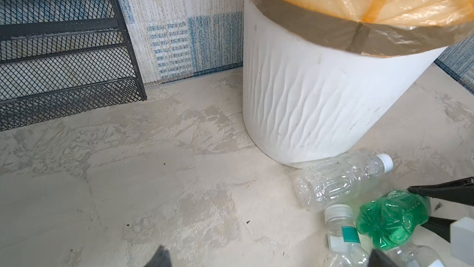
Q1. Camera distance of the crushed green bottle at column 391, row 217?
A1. 27.8 cm.

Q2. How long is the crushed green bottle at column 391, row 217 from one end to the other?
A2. 9.8 cm.

